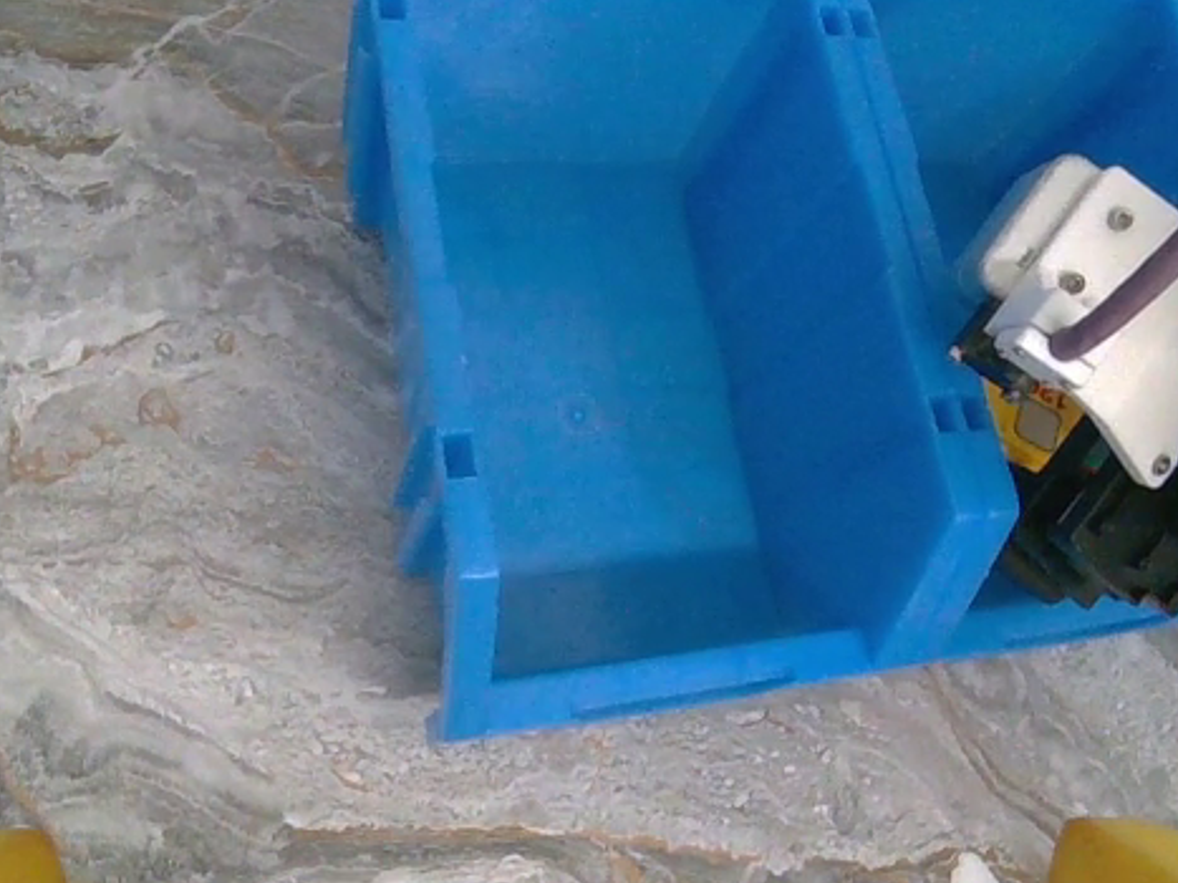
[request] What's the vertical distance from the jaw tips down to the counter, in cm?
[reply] 24.5
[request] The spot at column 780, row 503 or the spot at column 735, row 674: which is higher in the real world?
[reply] spot at column 735, row 674
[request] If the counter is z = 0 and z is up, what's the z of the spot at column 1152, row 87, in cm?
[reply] 9.0
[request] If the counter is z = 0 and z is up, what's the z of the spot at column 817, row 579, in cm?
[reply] 3.5
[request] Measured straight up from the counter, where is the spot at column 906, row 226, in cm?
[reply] 10.9
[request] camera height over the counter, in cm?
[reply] 34.1
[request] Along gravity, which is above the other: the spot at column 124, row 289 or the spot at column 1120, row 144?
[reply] spot at column 1120, row 144
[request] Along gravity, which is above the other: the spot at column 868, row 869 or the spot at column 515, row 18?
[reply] spot at column 515, row 18
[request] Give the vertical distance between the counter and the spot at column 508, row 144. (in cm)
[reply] 1.9
